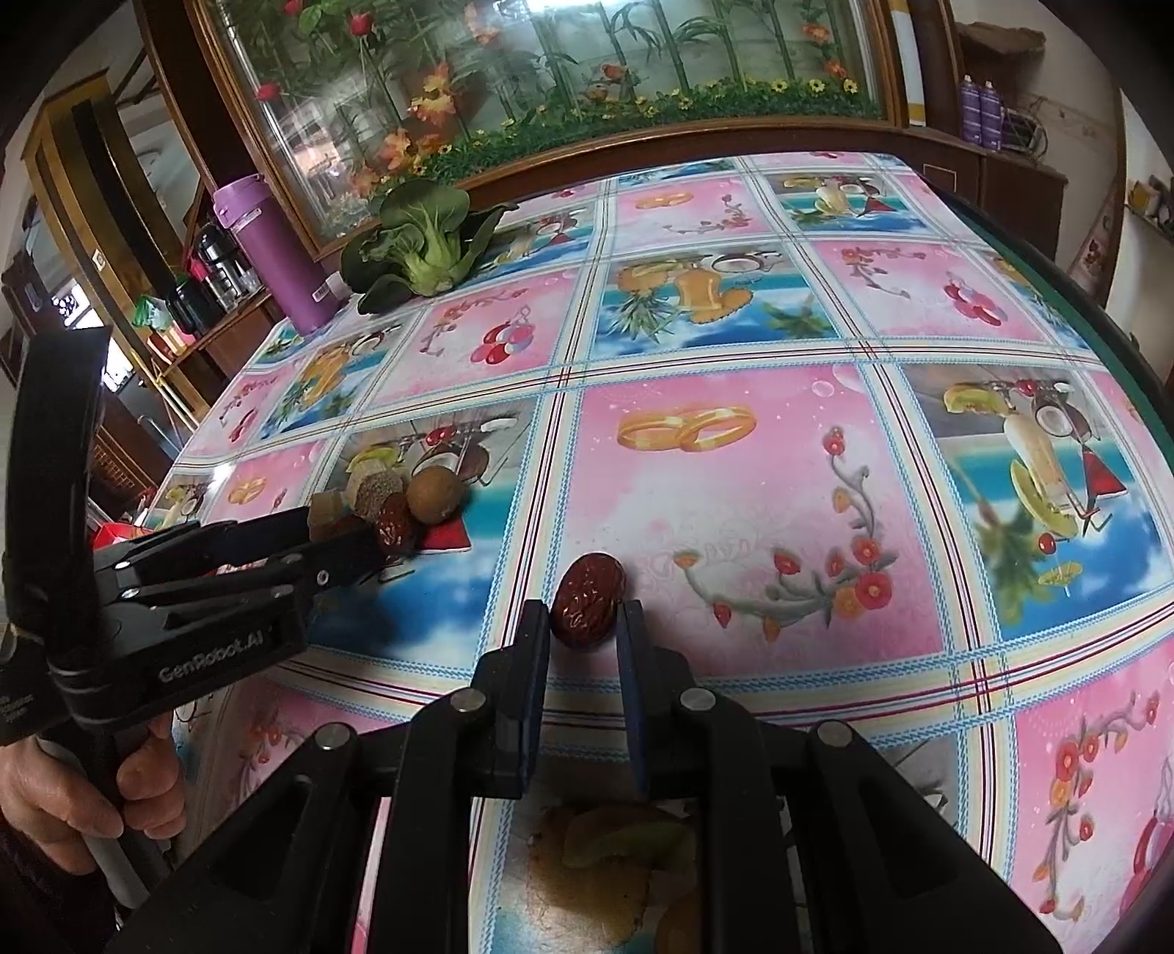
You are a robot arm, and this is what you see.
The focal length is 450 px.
What's the z-distance of the brown round fruit at pixel x=438, y=492 from the camera? Tell me briefly. The depth is 16.6 centimeters.
I'm curious how wide the brown round fruit at pixel x=438, y=492 is. Tell me briefly. Best guess: 2.2 centimeters.
